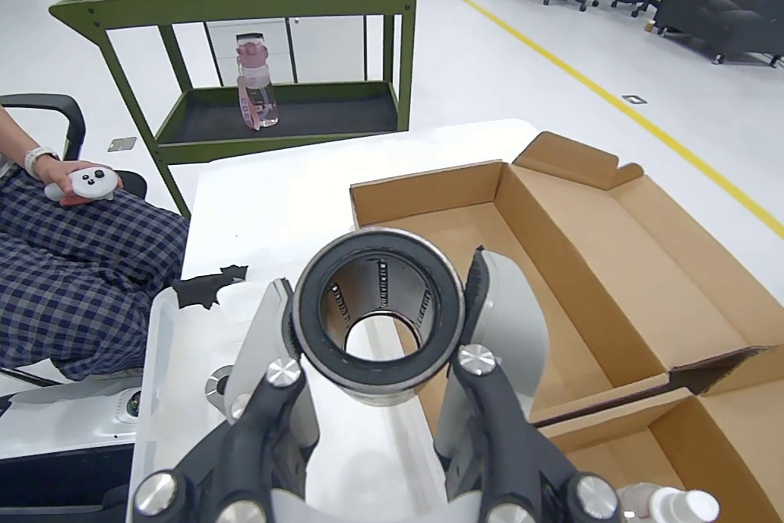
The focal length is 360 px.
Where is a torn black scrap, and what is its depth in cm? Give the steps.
Pixel: (200, 290)
Edge pixels: (178, 299), (245, 279)
Apparent span = √((245 − 178)² + (299 − 279)²) = 70 px
True span ≈ 6.1 cm
Depth = focal length × true span / apparent span = 360 × 6.1 / 70 = 31.4 cm
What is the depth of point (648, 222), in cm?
50.0
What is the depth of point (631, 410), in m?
0.27
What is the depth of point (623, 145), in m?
1.71
